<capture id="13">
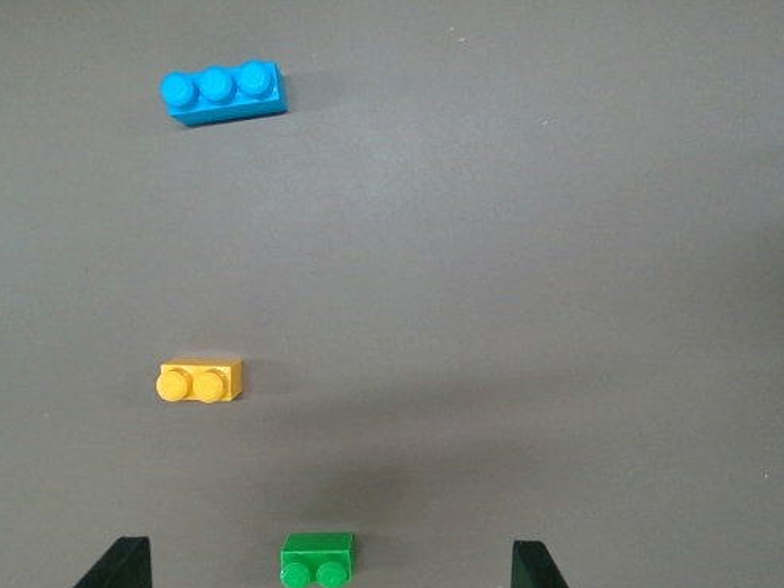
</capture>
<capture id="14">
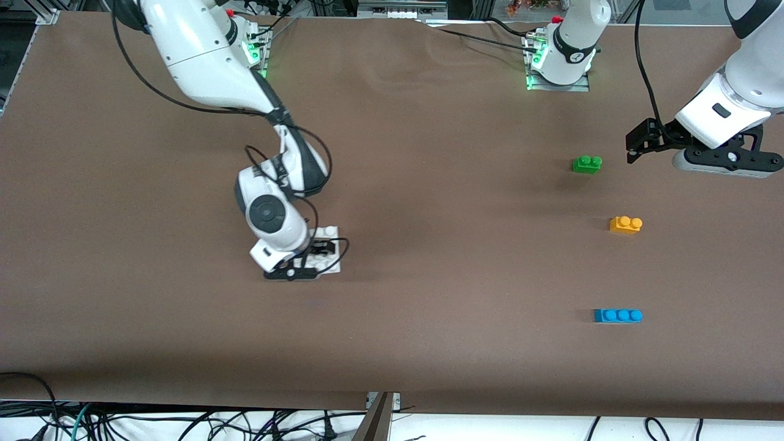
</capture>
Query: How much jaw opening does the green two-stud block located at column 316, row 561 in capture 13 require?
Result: 6.5 centimeters.
